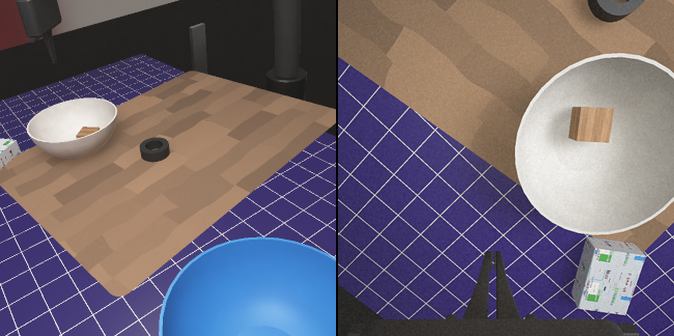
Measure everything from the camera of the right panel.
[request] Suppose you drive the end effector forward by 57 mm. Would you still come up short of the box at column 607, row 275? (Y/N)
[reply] Y.
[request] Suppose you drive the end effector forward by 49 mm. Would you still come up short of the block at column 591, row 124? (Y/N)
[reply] Y.
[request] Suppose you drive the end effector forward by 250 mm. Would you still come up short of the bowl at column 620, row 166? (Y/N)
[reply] N.
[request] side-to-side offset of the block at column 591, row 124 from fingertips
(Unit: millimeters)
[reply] right by 99
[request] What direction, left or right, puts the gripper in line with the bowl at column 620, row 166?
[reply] right
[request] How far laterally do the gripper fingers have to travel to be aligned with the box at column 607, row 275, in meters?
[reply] right by 0.14
